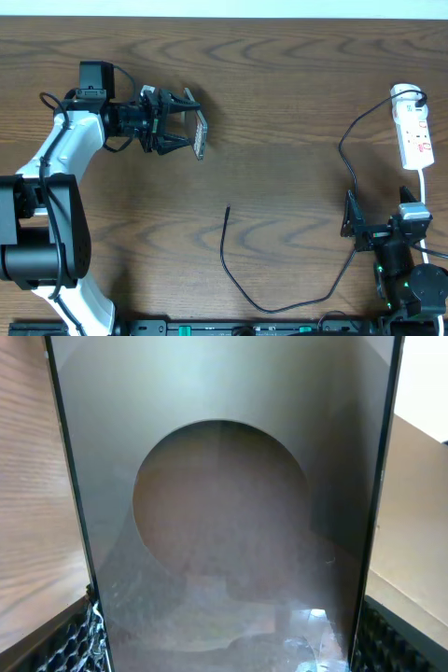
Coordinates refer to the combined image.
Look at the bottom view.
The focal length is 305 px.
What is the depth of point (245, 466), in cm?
7.5
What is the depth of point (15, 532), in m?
0.202
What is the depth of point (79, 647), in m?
0.070
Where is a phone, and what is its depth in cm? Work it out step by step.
Position in the image: (224, 523)
Edge pixels: (77, 503), (376, 503)
Span in the image = 376 − 77 = 299 px
Physical span ≈ 7.5 cm
Distance from the camera = focal length × physical span ÷ span in the image = 305 × 7.5 ÷ 299 = 7.7 cm
